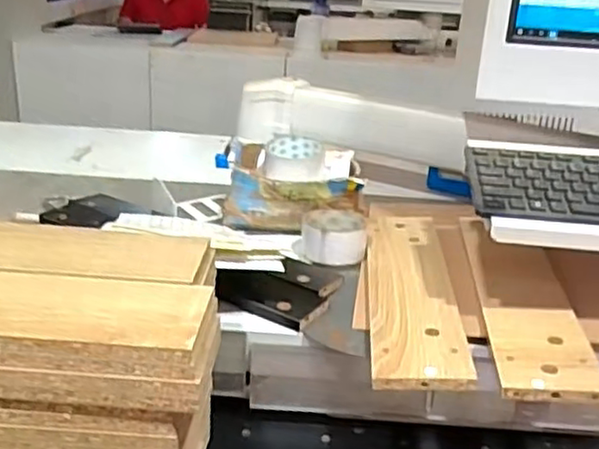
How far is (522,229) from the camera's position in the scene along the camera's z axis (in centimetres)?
61.0

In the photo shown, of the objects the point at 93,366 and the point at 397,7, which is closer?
the point at 93,366

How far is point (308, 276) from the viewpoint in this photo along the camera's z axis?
75.0 centimetres

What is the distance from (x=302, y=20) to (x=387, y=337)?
191.5 centimetres

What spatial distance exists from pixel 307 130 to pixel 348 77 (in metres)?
1.21

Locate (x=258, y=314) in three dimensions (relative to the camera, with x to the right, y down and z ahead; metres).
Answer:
(-0.042, 0.092, 0.685)

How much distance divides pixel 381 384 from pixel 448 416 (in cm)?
16.2

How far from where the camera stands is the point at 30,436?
0.47 metres

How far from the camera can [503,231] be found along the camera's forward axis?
61.2 cm

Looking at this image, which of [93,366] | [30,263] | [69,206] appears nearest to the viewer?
[93,366]

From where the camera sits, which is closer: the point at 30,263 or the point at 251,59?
the point at 30,263

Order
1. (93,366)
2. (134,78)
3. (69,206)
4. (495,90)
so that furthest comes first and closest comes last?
1. (134,78)
2. (69,206)
3. (495,90)
4. (93,366)

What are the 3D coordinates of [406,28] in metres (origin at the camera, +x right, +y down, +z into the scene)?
(0.422, -0.775, 2.626)

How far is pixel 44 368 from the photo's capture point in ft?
1.46

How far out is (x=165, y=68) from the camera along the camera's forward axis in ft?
7.40

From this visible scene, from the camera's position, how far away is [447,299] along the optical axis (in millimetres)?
692

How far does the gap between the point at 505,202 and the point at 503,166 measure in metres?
0.07

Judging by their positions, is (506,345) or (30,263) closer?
(30,263)

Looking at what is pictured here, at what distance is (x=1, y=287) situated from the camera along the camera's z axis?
0.49 meters

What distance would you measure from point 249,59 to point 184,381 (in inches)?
76.40

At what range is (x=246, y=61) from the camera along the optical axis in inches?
89.32

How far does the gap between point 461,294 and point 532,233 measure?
0.12 meters

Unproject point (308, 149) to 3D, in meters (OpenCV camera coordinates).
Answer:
(0.012, -0.105, 0.929)
